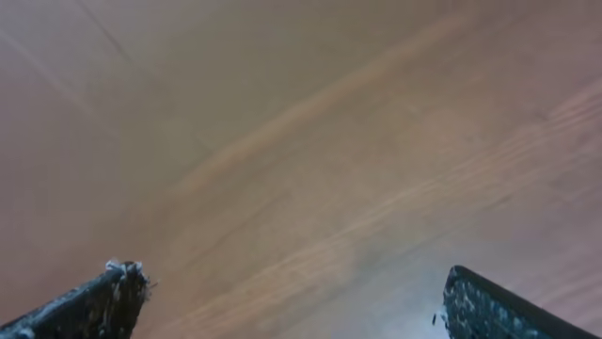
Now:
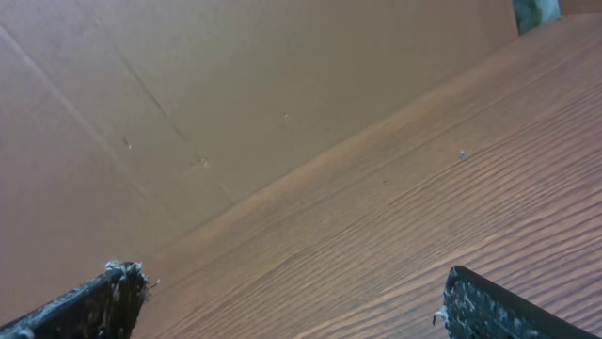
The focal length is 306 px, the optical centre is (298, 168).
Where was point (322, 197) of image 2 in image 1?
[299, 154]
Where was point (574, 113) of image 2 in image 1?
[504, 87]
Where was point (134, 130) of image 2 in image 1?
[115, 92]
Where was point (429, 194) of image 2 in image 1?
[390, 153]
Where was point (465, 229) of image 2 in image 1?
[415, 182]
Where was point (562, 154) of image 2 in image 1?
[490, 123]
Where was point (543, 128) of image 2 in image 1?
[481, 99]
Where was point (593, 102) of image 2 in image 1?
[519, 78]
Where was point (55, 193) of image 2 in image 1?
[39, 155]
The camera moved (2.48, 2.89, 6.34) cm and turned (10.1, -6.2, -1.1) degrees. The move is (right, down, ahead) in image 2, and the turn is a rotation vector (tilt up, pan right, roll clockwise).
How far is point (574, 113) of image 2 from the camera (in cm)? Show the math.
Match in image 1: (504, 87)
Lens distortion: small
Without the rotation = (504, 87) rotated by (-10.1, 6.2, 1.1) degrees = (550, 143)
Shift in y = 143 - 113 = 30 px
Pixels from centre = 143 - 168 = -25 px
Depth = (focal length * move down - pixels from centre * move ahead) / shift = (306 * 2.89 - (-25) * 6.34) / 30 = (884.34 - (-158.5)) / 30 = 1042.84 / 30 = 34.8 cm
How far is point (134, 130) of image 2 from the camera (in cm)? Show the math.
Match in image 1: (115, 92)
Lens distortion: small
Without the rotation = (115, 92) rotated by (-10.1, 6.2, 1.1) degrees = (162, 147)
Shift in x = 162 - 134 = 28 px
Pixels from centre = 162 - 298 = -136 px
Depth = (focal length * move right - pixels from centre * move ahead) / shift = (306 * 2.48 - (-136) * 6.34) / 28 = (758.88 - (-862.24)) / 28 = 1621.12 / 28 = 57.9 cm
